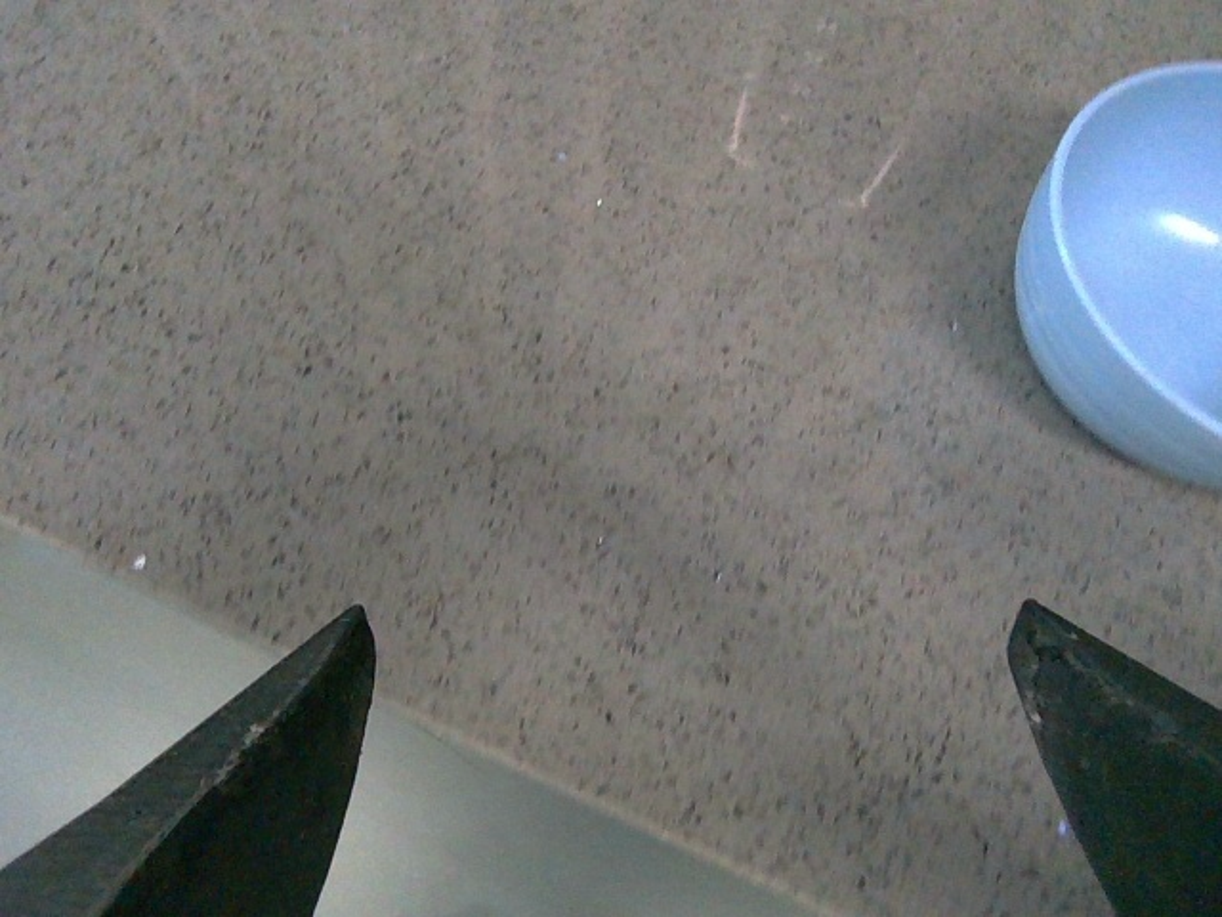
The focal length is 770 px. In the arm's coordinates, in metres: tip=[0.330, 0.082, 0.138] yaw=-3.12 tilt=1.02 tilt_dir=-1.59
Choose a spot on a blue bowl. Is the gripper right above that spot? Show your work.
Blue bowl: at (1137, 268)
Going straight down, the gripper lands at: (603, 752)
Offset right in the image ≈ 0.182 m
Offset up in the image ≈ 0.161 m
Image right, in the arm's axes = (cos(yaw), sin(yaw)) = (cos(-3.12), sin(-3.12)) = (-1.000, -0.022)
Image up, in the arm's axes = (-sin(yaw), cos(yaw)) = (0.022, -1.000)
Move = offset right * image right + offset up * image up = 0.182 * (-1.000, -0.022) + 0.161 * (0.022, -1.000) = (-0.178, -0.165) m
New position = tip + move = (0.330, 0.082) + (-0.178, -0.165) = (0.152, -0.083) m
Length of the move = sqrt((-0.178)^2 + (-0.165)^2) = 0.243 m
Lined up (within 0.02 m)? 0.243 >= 0.02, so no
